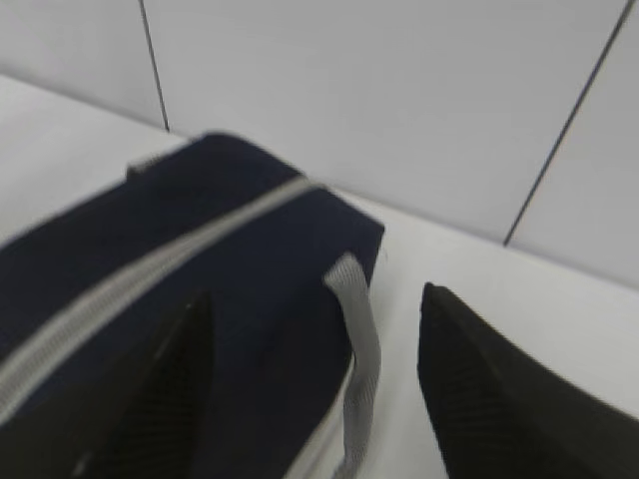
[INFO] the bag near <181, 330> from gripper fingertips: 4 centimetres.
